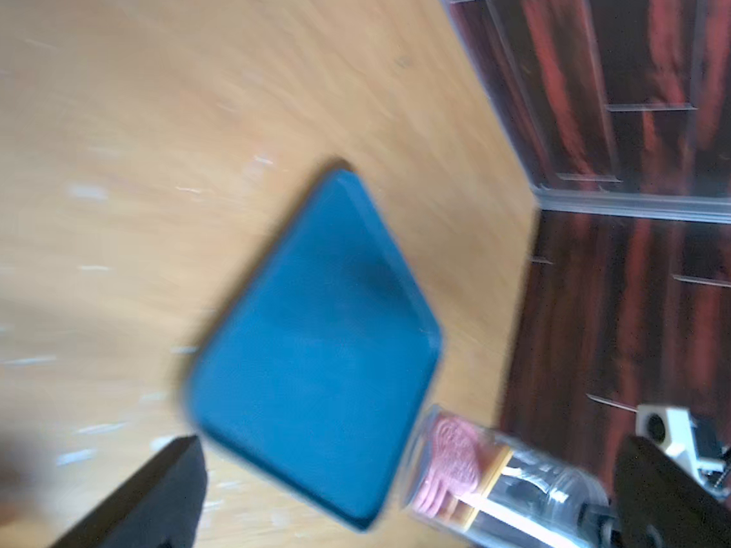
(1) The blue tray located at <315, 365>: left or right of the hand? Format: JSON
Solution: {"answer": "left"}
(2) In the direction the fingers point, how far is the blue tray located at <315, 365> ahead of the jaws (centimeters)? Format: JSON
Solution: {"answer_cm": 22.1}
